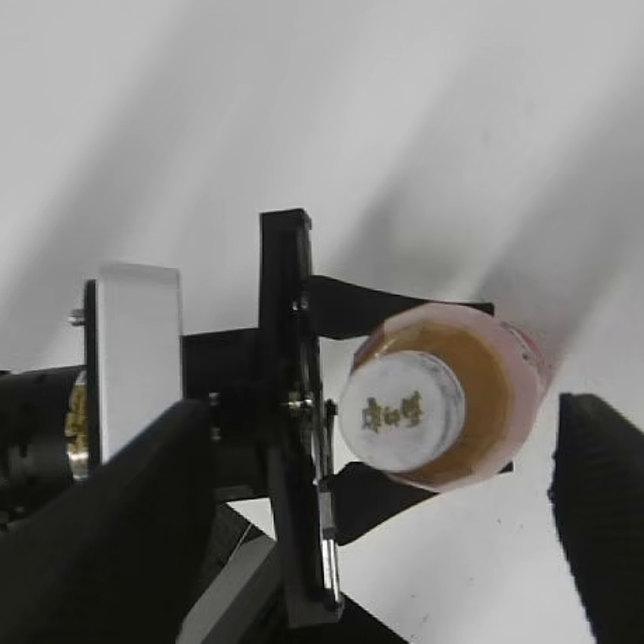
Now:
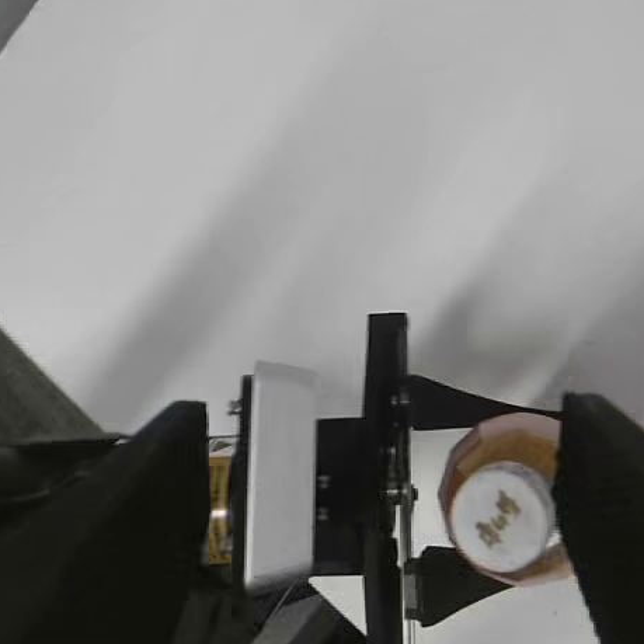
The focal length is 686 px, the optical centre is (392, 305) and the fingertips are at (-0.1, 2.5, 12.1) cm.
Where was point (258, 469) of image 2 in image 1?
[108, 374]
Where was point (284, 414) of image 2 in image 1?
[137, 317]
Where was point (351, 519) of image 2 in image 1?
[250, 438]
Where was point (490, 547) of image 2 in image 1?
[384, 440]
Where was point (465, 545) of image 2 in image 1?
[359, 444]
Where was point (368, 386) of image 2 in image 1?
[263, 292]
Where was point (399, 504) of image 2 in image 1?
[309, 420]
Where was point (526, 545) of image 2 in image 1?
[429, 438]
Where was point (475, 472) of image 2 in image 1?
[369, 362]
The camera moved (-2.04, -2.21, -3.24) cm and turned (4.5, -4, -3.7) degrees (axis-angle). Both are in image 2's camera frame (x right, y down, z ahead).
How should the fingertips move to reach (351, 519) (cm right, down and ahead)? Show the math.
Same point in image 1: (250, 438)
Lens distortion: small
Without the rotation = (250, 438) rotated by (-4.5, 4, 3.7) degrees = (287, 485)
Shift in x = 287 - 351 = -64 px
Pixels from centre = 287 - 392 = -105 px
Depth = (focal length · move right - pixels from centre · move ahead) / shift = (686 · (-2.04) - (-105) · (-3.24)) / (-64) = (-1399.44 - 340.2) / (-64) = -1739.64 / (-64) = 27.2 cm
Right of the camera = (x - centre x) · depth / focal length = (351 - 392) · 27.2 / 686 = -1.6 cm
Down from the camera = (y - centre y) · depth / focal length = (519 - 305) · 27.2 / 686 = 8.5 cm
Offset = (right, down, depth) - fingertips = (-1.6, 8.5, 27.2) - (-0.1, 2.5, 12.1) = (-1.5, 6.0, 15.1) cm
Between the fingers? no
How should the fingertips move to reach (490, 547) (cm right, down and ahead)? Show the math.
Same point in image 1: (384, 440)
Lens distortion: small
Without the rotation = (384, 440) rotated by (-4.5, 4, 3.7) degrees = (422, 498)
Shift in x = 422 - 490 = -68 px
Pixels from centre = 422 - 392 = 30 px
Depth = (focal length · move right - pixels from centre · move ahead) / shift = (686 · (-2.04) - 30 · (-3.24)) / (-68) = (-1399.44 - (-97.2)) / (-68) = -1302.24 / (-68) = 19.2 cm
Right of the camera = (x - centre x) · depth / focal length = (490 - 392) · 19.2 / 686 = 2.7 cm
Down from the camera = (y - centre y) · depth / focal length = (547 - 305) · 19.2 / 686 = 6.8 cm
Offset = (right, down, depth) - fingertips = (2.7, 6.8, 19.2) - (-0.1, 2.5, 12.1) = (2.8, 4.3, 7.1) cm
Between the fingers? no
